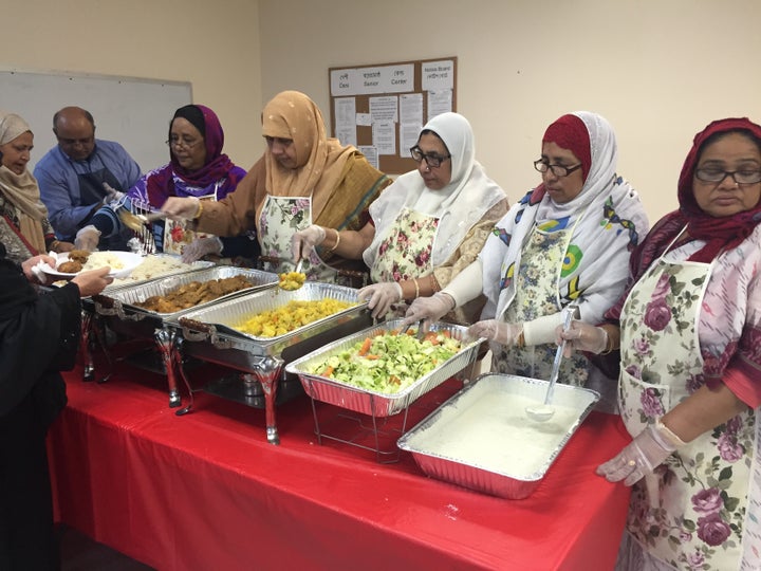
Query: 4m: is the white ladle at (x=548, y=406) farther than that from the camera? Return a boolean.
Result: False
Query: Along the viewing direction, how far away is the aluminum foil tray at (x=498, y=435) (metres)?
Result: 1.62m.
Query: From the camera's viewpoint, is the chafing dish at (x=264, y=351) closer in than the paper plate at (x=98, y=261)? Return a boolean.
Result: True
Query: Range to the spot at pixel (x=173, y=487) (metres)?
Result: 1.74m.
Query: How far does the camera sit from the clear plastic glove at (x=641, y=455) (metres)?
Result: 1.51m.
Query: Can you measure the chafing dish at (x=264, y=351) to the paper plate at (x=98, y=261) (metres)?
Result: 0.84m.
